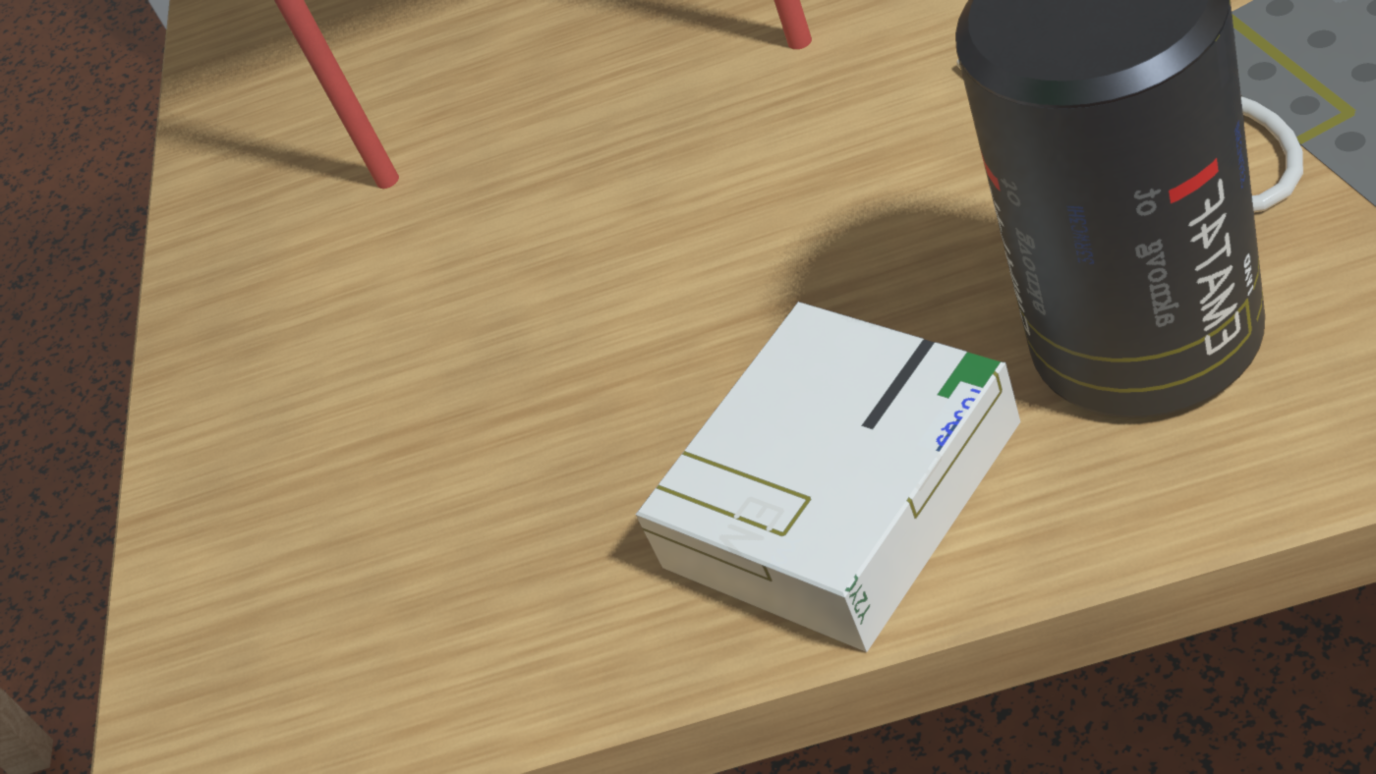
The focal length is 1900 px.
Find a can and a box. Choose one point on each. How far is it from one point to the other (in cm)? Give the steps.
Can: at (1119, 193), depth ≈ 46.1 cm
Box: at (831, 471), depth ≈ 51.1 cm
Difference in the image plane ≈ 9.6 cm
Depth difference = 51.1 - 46.1 = 5.0 cm
Total distance = sqrt(difference in the image plane^2 + depth difference^2) = sqrt(9.6^2 + 5.0^2) = 10.8 cm
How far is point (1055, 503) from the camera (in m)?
0.516
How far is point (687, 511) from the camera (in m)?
0.517
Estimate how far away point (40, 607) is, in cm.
197.7
